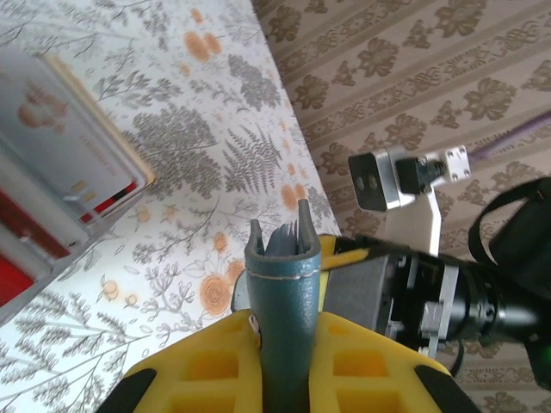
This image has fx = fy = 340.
1. What's the depth to point 126,130?
0.298 meters
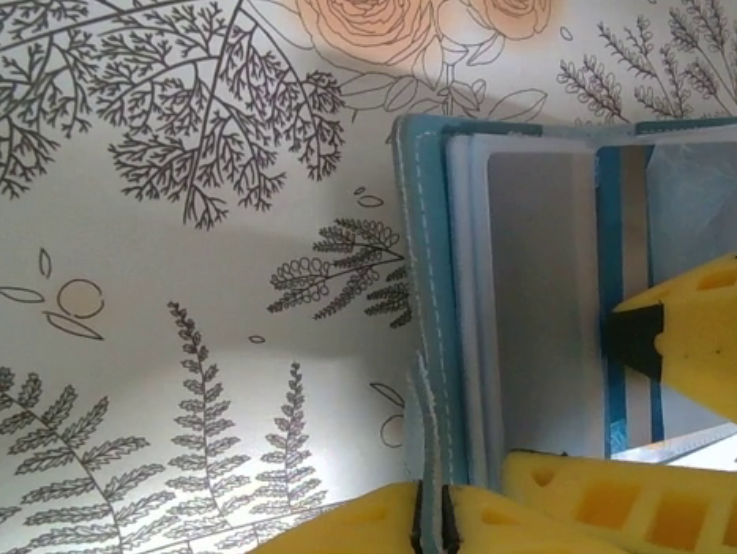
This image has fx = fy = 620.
2. What's the depth to point 373,199?
0.141 meters
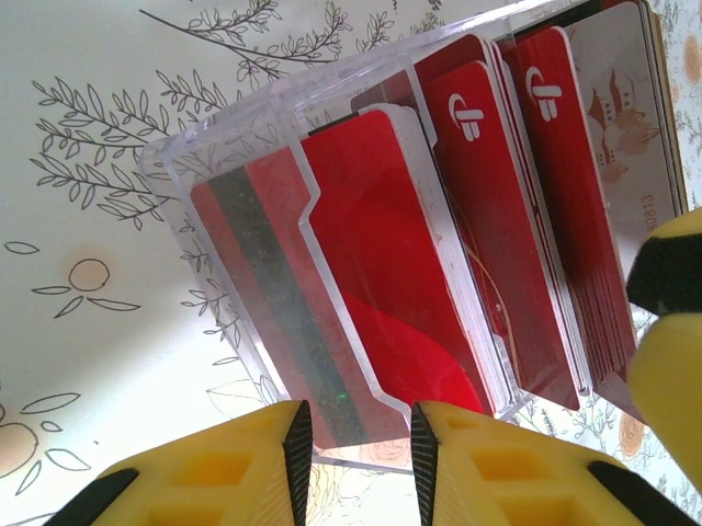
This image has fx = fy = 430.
3. What's the depth to point 208,50?
0.121 meters
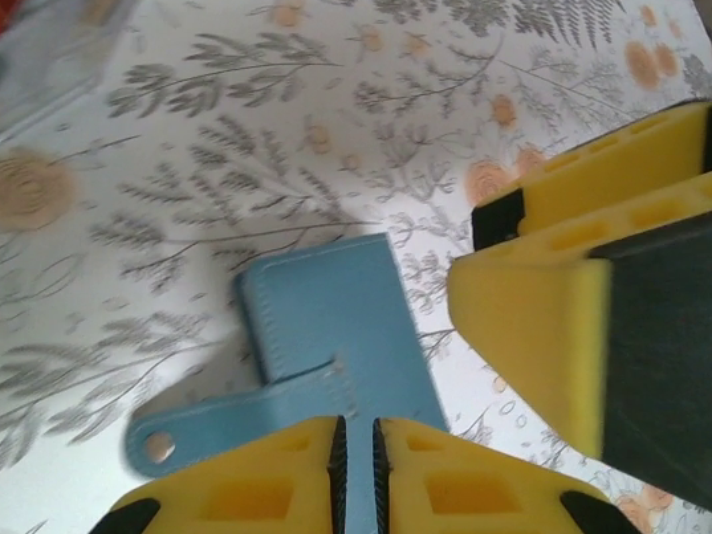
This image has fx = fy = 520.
4. What's the depth to point 295,253?
0.197 meters
